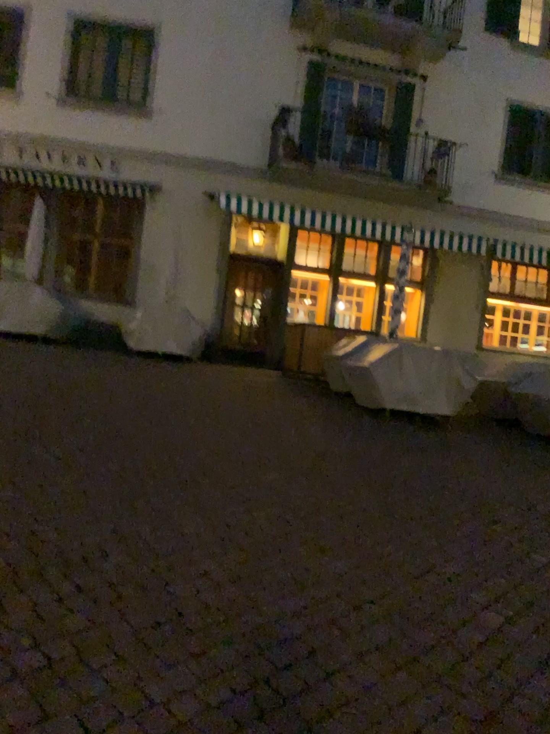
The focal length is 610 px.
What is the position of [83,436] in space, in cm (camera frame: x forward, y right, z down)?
(408, -128, 51)

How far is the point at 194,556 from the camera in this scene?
2.79 m

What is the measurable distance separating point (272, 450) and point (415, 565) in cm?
188

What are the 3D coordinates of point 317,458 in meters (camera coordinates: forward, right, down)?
(4.83, 0.35, 0.79)

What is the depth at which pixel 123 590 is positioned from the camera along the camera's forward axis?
7.91 ft

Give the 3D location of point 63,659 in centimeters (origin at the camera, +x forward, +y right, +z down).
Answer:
(193, -67, 95)

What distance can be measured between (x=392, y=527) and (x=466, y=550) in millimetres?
436

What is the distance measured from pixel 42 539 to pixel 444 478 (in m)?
3.14

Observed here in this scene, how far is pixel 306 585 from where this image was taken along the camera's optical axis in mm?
2678

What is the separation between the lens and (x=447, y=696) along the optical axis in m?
2.00

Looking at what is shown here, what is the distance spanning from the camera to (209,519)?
324 centimetres

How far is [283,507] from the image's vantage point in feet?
11.9

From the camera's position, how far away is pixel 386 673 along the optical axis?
2.08 metres

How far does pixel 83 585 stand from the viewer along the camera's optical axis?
7.91ft

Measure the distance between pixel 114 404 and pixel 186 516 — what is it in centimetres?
198

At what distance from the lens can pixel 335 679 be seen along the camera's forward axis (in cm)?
198

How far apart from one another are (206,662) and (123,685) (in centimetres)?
30
